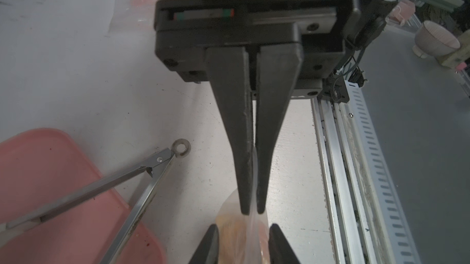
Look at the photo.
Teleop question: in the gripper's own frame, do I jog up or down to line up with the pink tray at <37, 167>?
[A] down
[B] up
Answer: A
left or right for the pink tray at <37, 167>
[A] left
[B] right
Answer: A
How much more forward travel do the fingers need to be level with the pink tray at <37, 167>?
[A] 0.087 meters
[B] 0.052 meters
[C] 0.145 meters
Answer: A
